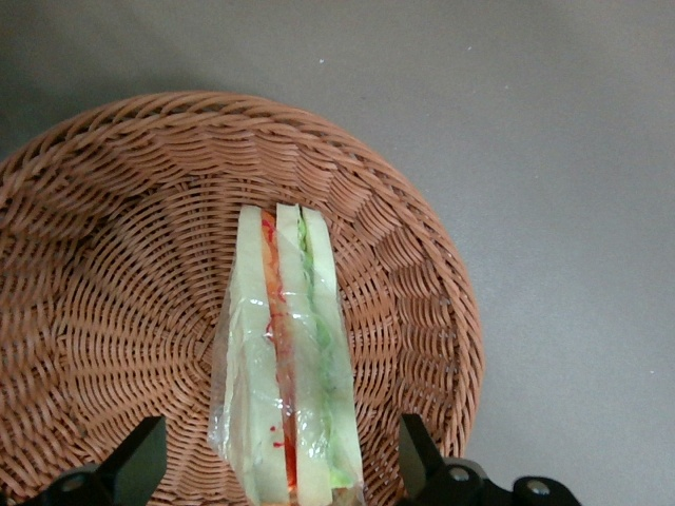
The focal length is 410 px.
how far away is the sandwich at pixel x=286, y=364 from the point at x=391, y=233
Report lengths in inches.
about 3.8 inches

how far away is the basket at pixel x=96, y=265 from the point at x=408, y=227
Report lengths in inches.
about 7.3 inches

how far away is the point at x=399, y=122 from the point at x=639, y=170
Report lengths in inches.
about 6.5 inches

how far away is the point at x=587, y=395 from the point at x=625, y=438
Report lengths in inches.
about 1.9 inches

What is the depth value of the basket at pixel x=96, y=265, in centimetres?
about 24.2 centimetres

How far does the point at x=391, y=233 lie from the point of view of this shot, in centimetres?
about 22.7 centimetres

